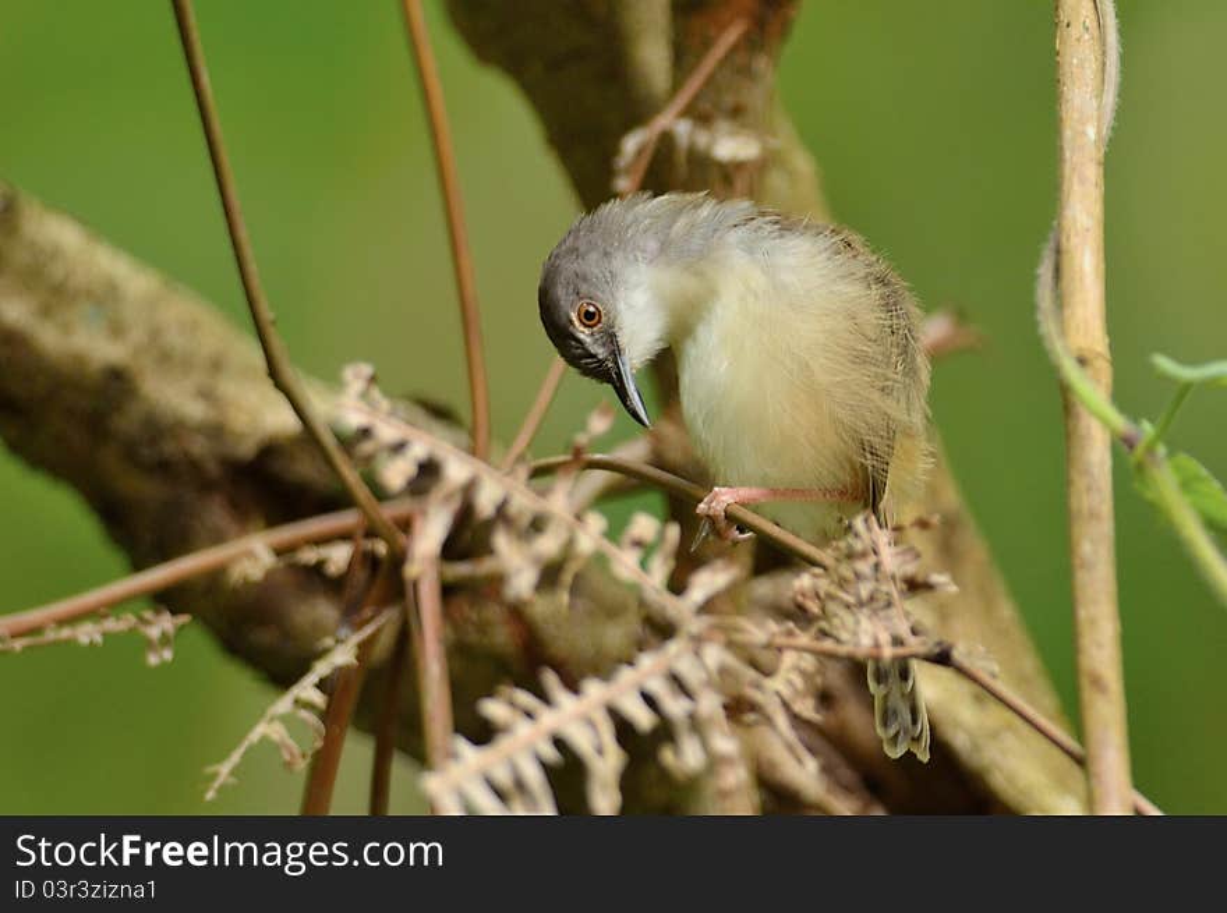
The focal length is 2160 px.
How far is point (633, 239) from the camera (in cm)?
35.4
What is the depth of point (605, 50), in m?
0.39
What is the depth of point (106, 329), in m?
0.37
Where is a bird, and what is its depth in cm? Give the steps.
Position in the image: (760, 368)
Opposite edges: (626, 197), (927, 757)
Apparent size = sqrt((927 - 626)^2 + (757 - 197)^2) = 636 px
Physical size: about 10.0 cm
Depth = focal length * physical size / apparent size = 2160 * 10.0 / 636 = 34.0 cm
